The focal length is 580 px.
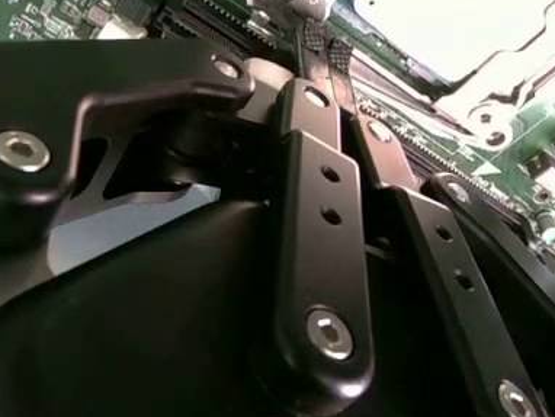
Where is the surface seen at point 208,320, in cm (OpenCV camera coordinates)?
(-0.9, 1.4, 7.5)

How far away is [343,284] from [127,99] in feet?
0.153

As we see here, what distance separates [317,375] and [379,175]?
0.192 ft

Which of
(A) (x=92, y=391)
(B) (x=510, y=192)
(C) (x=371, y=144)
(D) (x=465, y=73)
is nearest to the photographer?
(A) (x=92, y=391)

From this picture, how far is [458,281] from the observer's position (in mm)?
99

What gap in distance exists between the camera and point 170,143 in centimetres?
11.4

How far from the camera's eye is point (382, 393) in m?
0.080

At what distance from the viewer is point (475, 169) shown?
181 mm

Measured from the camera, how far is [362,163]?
0.122m

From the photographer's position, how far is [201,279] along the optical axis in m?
0.080

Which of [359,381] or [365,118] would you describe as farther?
[365,118]

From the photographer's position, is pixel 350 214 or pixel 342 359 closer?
pixel 342 359

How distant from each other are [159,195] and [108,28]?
42 millimetres

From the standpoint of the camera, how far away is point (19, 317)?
0.208 ft

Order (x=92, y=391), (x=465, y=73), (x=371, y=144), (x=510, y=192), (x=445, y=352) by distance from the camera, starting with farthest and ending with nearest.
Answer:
(x=510, y=192)
(x=465, y=73)
(x=371, y=144)
(x=445, y=352)
(x=92, y=391)

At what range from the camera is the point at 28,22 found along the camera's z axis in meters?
0.150

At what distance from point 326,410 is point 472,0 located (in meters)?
0.106

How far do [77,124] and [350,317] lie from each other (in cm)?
4.8

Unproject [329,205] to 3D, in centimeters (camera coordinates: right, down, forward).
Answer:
(0.8, -0.1, 9.4)

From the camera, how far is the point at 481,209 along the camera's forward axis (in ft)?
0.423

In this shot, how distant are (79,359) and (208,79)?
0.064 metres

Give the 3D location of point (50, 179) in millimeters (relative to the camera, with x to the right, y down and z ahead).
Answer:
(-29, -4, 74)

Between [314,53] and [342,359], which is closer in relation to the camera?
[342,359]
